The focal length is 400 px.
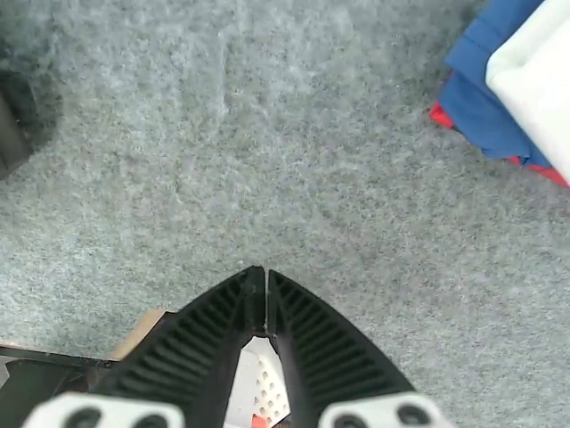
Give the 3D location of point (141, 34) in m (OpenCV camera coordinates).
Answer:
(-0.066, -0.078, 0.174)

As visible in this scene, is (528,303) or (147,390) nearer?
(147,390)

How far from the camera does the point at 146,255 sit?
230mm

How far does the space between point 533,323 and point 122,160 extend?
253mm

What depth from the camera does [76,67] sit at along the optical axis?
7.14 inches

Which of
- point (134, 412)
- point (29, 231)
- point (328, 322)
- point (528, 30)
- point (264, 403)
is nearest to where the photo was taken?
point (134, 412)

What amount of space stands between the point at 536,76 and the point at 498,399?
0.236m

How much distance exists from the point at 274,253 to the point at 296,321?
0.389 feet

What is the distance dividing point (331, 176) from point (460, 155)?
0.063 meters

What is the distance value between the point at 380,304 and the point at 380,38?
14.7 centimetres

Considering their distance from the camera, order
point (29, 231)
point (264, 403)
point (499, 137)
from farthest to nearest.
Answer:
point (264, 403)
point (29, 231)
point (499, 137)

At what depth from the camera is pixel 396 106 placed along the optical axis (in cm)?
18.5

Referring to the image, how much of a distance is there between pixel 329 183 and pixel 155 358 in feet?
0.440

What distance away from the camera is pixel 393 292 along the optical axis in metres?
0.236

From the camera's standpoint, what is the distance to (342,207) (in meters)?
0.211

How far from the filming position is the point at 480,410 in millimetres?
285

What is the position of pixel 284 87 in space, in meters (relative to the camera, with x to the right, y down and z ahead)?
(-0.004, -0.057, 0.182)

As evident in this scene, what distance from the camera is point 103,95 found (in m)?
0.187

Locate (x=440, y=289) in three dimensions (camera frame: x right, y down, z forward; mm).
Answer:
(85, 44, 234)

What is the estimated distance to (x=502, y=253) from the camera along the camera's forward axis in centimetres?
22.1

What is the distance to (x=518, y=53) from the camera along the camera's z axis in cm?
13.5

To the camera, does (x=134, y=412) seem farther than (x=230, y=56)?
No

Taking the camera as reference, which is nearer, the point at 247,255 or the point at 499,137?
the point at 499,137
